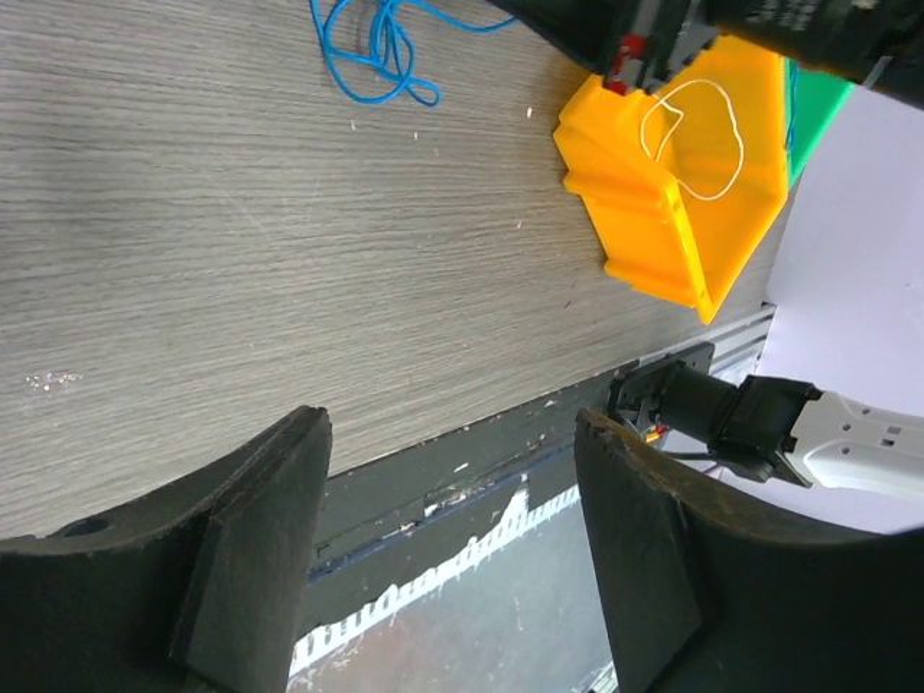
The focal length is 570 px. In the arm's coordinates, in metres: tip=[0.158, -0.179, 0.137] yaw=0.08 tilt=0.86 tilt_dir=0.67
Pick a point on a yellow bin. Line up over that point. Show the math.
Yellow bin: at (679, 246)
Spot straight below the gripper: (239, 301)
Error right in the image ~ 0.225 m
Error up in the image ~ -0.004 m
Image right, in the arm's axes = (cos(yaw), sin(yaw)) = (cos(0.08), sin(0.08)) = (0.997, 0.080)
Image up, in the arm's axes = (-sin(yaw), cos(yaw)) = (-0.080, 0.997)
Move = error right * image right + error up * image up = 0.225 * (0.997, 0.080) + (-0.004) * (-0.080, 0.997) = (0.225, 0.014) m
Goal = tip + move = (0.158, -0.179) + (0.225, 0.014) = (0.383, -0.165) m
Length of the move = sqrt(0.225**2 + 0.014**2) = 0.225 m
Already lined up (within 0.02 m)? 0.225 >= 0.02, so no
